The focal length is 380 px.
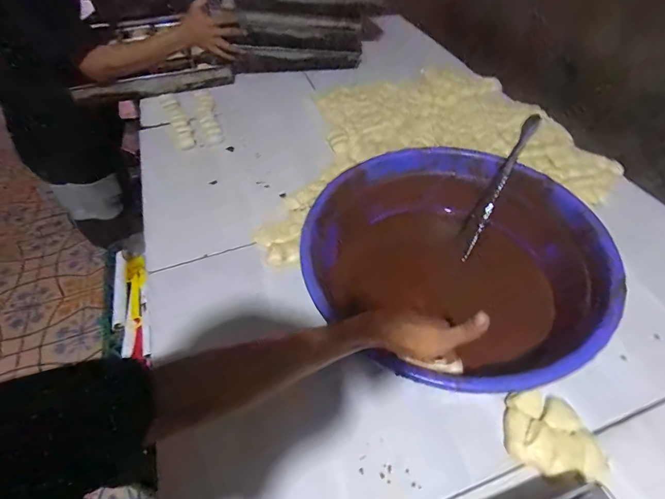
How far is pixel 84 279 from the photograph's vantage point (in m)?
1.88

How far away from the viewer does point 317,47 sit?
1.26 m

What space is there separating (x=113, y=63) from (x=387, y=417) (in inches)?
42.16

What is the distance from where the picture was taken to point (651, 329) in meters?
0.59

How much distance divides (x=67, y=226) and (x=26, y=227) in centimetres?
16.6

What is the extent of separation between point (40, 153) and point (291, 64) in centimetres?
86.1

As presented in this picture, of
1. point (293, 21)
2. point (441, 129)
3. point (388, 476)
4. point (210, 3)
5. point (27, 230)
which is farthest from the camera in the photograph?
point (27, 230)

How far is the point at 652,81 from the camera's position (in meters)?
0.92

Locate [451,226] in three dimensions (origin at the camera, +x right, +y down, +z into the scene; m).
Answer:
(0.216, -0.043, 0.690)

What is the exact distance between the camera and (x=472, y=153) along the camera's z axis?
0.66 m

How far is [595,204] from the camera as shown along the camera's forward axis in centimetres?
75.8

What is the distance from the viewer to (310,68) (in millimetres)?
1293

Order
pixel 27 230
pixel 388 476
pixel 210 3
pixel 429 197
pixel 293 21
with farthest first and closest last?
pixel 27 230 → pixel 293 21 → pixel 210 3 → pixel 429 197 → pixel 388 476

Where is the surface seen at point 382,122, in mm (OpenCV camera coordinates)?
(130, -331, 987)

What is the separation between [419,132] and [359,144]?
148mm

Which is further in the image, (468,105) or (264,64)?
(264,64)

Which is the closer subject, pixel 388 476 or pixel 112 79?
pixel 388 476

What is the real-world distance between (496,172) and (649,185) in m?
0.68

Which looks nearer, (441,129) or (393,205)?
(393,205)

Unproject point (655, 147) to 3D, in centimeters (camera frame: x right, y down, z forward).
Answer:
(83.7, -26.5, 98.1)

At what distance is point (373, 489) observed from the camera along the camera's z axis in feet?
1.56

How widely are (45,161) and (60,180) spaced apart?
84mm

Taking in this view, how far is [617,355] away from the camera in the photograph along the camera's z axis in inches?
22.22
